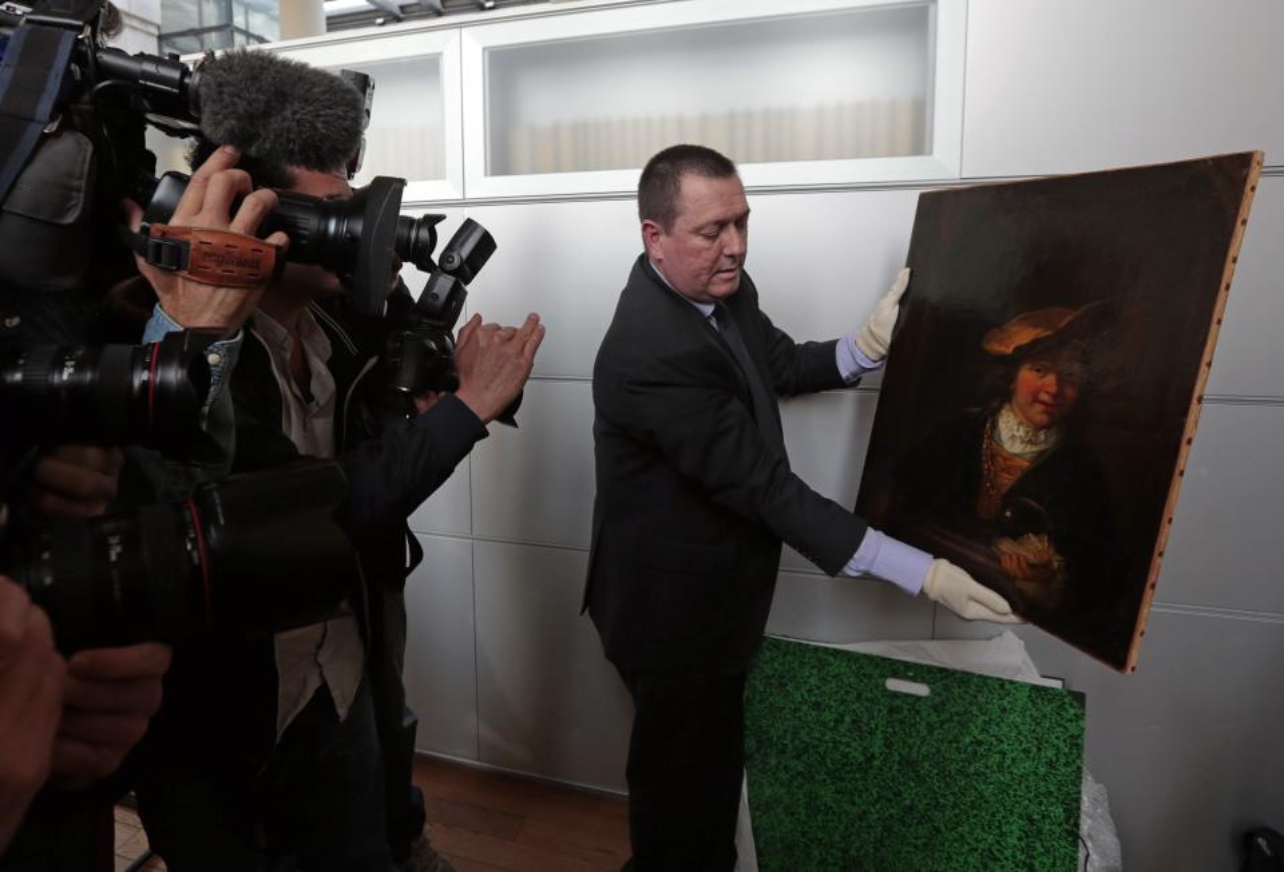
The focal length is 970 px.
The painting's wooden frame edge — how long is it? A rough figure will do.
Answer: 0.7 meters
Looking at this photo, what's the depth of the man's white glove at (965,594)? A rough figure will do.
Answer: 1.5 meters
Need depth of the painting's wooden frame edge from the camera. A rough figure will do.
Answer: 1.2 meters
